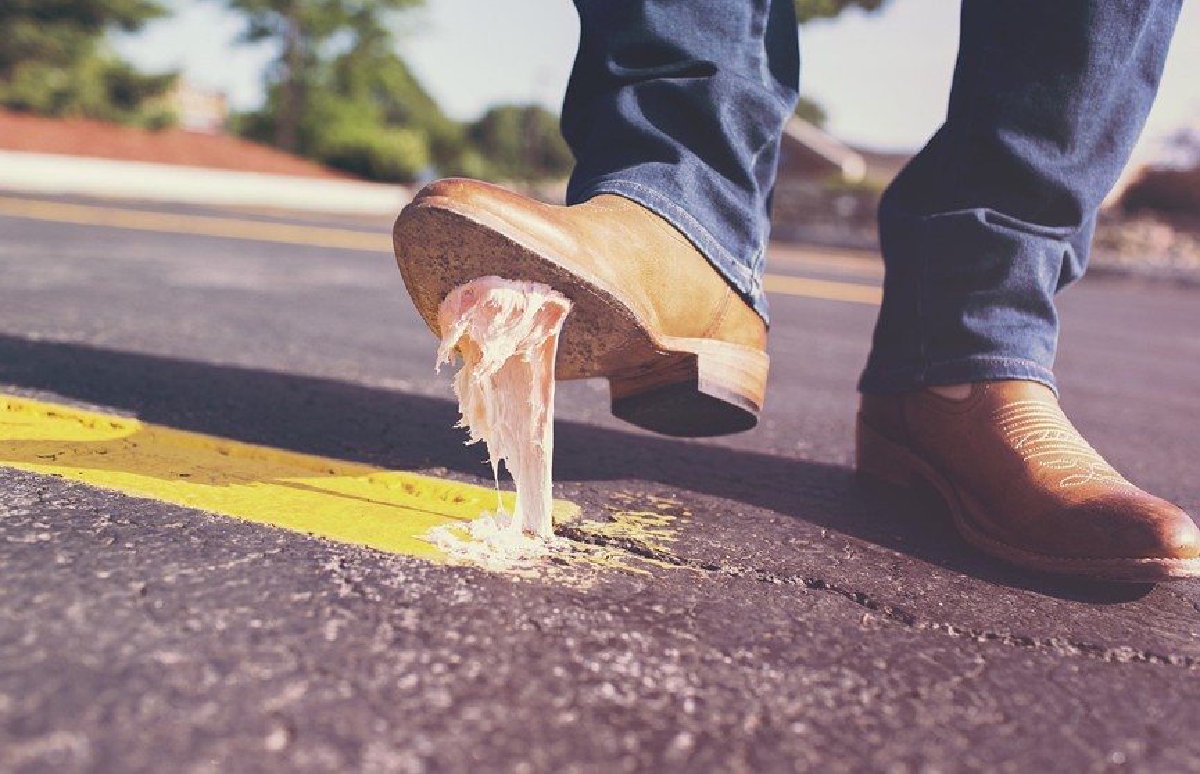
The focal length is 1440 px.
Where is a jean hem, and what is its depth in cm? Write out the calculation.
Position in the image: (955, 375)
Edges: (859, 380), (1049, 369)
Apparent size = sqrt((1049 - 859)**2 + (380 - 369)**2) = 190 px
Actual size ~ 13.0 cm
Depth = focal length * actual size / apparent size = 1440 * 13.0 / 190 = 98.5 cm
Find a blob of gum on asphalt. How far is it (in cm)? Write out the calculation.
Position in the image: (508, 387)
Edges: (491, 276), (527, 531)
Apparent size = sqrt((527 - 491)**2 + (531 - 276)**2) = 258 px
Actual size ~ 15.0 cm
Depth = focal length * actual size / apparent size = 1440 * 15.0 / 258 = 83.7 cm
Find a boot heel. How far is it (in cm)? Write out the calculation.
Position in the image: (695, 390)
Edges: (612, 404), (766, 379)
Apparent size = sqrt((766 - 612)**2 + (404 - 379)**2) = 156 px
Actual size ~ 10.3 cm
Depth = focal length * actual size / apparent size = 1440 * 10.3 / 156 = 95.1 cm
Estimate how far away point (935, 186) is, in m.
1.021
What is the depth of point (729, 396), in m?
0.948
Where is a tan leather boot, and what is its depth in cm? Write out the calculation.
Position in the image: (612, 296)
Edges: (415, 199), (765, 387)
Apparent size = sqrt((765 - 415)**2 + (387 - 199)**2) = 397 px
Actual size ~ 24.2 cm
Depth = focal length * actual size / apparent size = 1440 * 24.2 / 397 = 87.8 cm
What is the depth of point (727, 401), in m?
0.947
